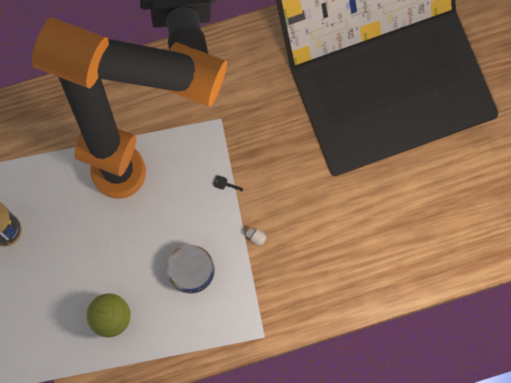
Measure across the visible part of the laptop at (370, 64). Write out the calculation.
Physical size ≈ 32.8 cm
Edge pixels: (299, 90), (463, 31)
Apparent size = √((463 - 299)² + (90 - 31)²) = 174 px
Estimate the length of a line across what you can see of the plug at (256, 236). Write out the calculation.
Physical size ≈ 3.8 cm
Edge pixels: (247, 230), (264, 242)
Apparent size = √((264 - 247)² + (242 - 230)²) = 21 px
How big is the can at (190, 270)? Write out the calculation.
Physical size ≈ 8.6 cm
Edge pixels: (190, 245), (190, 293)
Apparent size = 293 - 245 = 48 px
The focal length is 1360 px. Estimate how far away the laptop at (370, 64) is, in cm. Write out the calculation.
Depth = focal length × physical size / apparent size = 1360 × 32.8 / 174 = 256.4 cm
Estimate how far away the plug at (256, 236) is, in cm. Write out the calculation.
Depth = focal length × physical size / apparent size = 1360 × 3.8 / 21 = 246.1 cm
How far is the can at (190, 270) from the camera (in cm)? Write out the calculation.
Depth = focal length × physical size / apparent size = 1360 × 8.6 / 48 = 243.7 cm
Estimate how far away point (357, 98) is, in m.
2.514
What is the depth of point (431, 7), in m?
2.515
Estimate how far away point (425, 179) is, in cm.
249.1
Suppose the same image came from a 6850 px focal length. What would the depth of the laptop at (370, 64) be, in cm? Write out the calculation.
Depth = focal length × physical size / apparent size = 6850 × 32.8 / 174 = 1291.3 cm
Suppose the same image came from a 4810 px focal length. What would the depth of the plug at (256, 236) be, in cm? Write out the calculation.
Depth = focal length × physical size / apparent size = 4810 × 3.8 / 21 = 870.4 cm
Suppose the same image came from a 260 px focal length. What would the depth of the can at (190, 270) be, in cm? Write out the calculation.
Depth = focal length × physical size / apparent size = 260 × 8.6 / 48 = 46.6 cm
